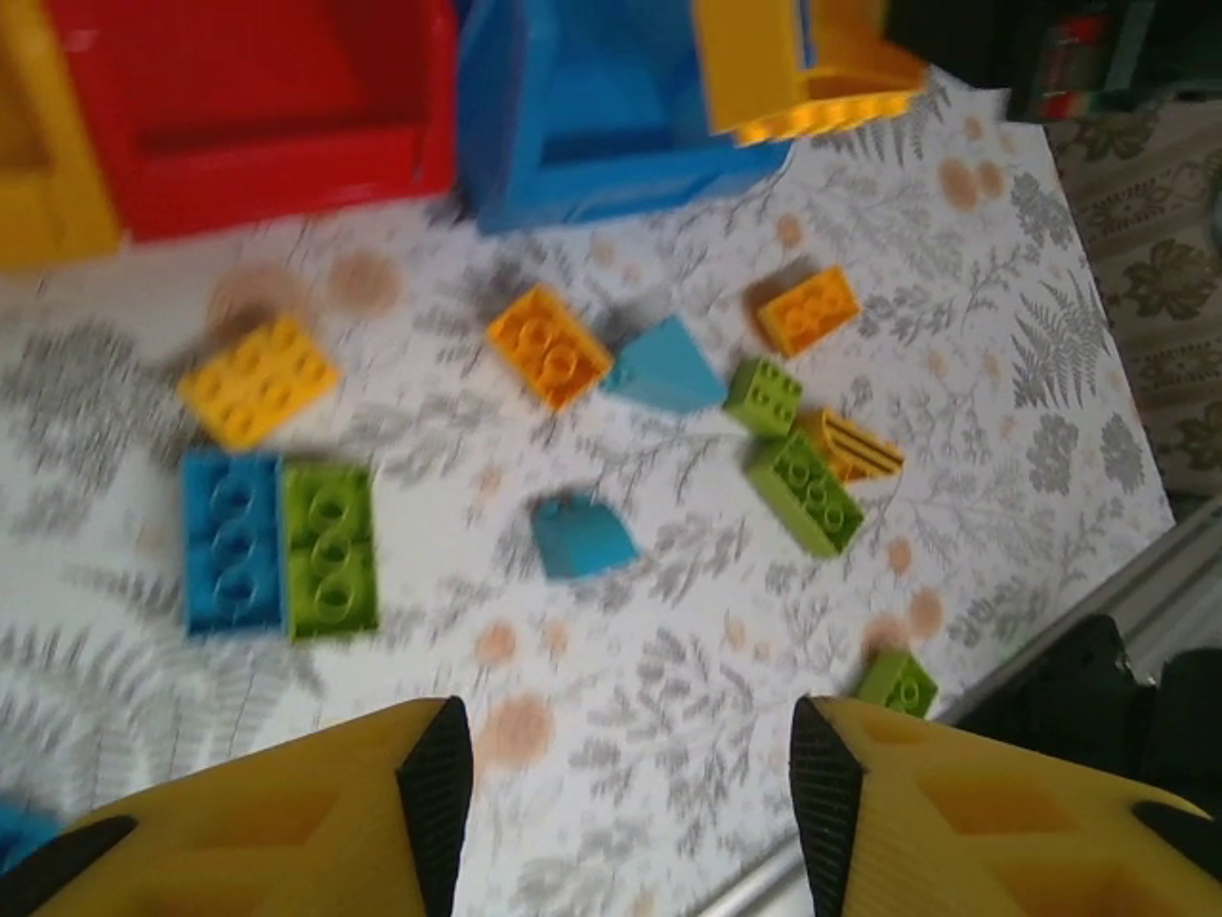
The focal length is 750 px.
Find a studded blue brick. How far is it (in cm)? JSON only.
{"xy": [231, 491], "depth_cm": 25.9}
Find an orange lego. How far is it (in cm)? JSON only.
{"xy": [537, 335], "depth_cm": 32.5}
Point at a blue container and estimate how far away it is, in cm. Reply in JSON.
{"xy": [583, 125], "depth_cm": 37.3}
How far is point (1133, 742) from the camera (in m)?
0.406
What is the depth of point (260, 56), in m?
0.301
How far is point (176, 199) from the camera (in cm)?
24.5
